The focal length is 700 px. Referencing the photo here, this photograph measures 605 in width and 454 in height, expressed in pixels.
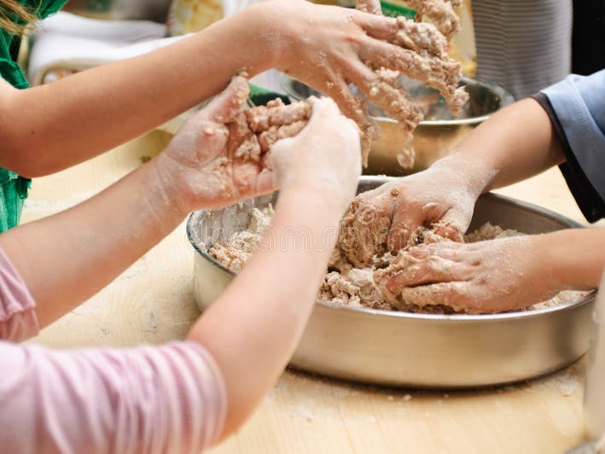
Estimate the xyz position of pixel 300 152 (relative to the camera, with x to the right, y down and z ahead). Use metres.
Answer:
(0.00, -0.06, 0.59)

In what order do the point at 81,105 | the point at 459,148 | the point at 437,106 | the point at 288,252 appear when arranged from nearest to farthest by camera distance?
the point at 288,252
the point at 81,105
the point at 459,148
the point at 437,106

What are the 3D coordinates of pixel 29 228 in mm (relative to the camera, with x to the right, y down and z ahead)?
(-277, 1, 716)

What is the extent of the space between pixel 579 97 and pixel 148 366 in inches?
32.1

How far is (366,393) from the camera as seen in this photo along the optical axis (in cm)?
72

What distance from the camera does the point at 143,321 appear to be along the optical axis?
83 centimetres

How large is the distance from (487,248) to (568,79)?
0.42 m

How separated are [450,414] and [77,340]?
1.36 feet

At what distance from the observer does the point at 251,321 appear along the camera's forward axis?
491mm

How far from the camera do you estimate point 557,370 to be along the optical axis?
761 millimetres

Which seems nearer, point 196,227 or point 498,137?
point 196,227

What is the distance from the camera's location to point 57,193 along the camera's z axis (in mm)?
1153

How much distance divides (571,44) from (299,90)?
119 centimetres

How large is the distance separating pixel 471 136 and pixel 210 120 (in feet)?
1.62

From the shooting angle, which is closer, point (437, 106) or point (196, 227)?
point (196, 227)

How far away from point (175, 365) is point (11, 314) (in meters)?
0.26

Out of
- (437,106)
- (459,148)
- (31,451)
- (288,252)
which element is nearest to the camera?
(31,451)

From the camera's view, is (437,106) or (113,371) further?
(437,106)

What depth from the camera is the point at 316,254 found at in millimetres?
533

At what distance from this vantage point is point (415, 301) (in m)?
0.78

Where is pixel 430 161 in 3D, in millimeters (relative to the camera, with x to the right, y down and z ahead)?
(215, -109, 1172)

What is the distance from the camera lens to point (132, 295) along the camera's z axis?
88 cm

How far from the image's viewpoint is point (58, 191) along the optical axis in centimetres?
116
